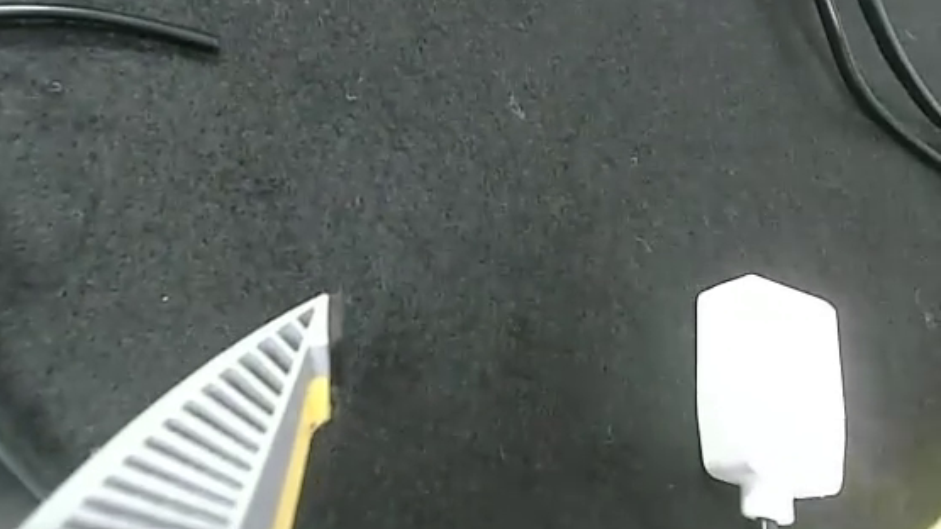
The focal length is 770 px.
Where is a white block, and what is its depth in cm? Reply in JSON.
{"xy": [770, 380], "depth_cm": 18.2}
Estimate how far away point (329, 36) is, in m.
0.20
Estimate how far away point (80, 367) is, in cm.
15.0
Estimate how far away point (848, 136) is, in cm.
26.2
